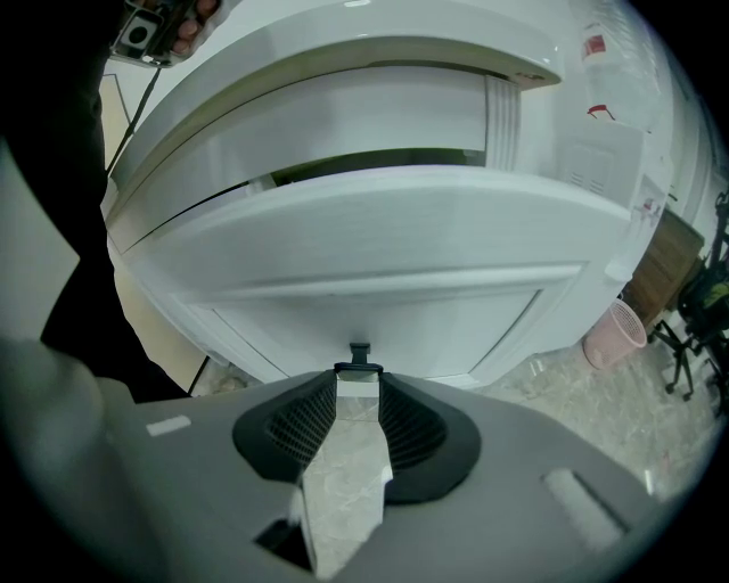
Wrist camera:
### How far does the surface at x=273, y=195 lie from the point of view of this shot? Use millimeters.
82 millimeters

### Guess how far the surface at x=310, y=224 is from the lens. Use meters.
0.086 meters

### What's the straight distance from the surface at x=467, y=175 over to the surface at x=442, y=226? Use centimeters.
2.8 centimeters

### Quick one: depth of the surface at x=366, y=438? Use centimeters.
47.0 centimeters

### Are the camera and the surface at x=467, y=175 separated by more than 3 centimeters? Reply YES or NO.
YES

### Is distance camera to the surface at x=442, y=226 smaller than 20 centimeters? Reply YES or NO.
YES

